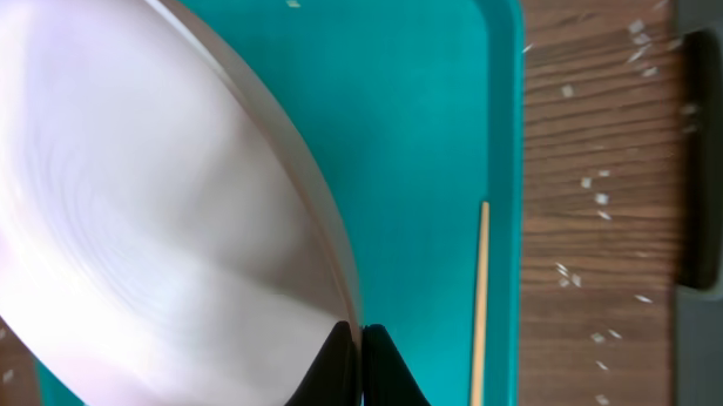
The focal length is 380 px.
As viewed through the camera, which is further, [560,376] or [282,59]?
[560,376]

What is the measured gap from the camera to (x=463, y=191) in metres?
0.237

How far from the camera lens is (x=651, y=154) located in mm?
235

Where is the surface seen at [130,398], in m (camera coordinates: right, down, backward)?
(-0.094, 0.080, -0.153)

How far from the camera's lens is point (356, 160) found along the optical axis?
0.235 m

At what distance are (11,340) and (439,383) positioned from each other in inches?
11.41

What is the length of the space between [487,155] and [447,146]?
0.083ft

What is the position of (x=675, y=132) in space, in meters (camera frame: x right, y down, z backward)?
(0.194, -0.044, -0.233)

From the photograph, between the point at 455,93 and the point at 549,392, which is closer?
the point at 455,93

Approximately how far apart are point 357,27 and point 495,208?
13.7 cm

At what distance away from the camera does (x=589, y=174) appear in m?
0.237

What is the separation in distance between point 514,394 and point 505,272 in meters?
0.081

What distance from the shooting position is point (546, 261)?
0.245 metres

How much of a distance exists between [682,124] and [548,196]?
0.091 m

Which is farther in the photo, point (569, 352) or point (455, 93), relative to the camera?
point (569, 352)

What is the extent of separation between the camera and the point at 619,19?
0.225m

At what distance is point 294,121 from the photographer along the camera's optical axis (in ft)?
0.761

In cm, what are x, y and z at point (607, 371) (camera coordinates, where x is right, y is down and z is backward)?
(16.6, 11.4, -25.5)

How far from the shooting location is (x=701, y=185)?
0.763 feet

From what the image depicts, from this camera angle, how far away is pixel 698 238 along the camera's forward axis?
0.784ft

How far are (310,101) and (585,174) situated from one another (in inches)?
6.92
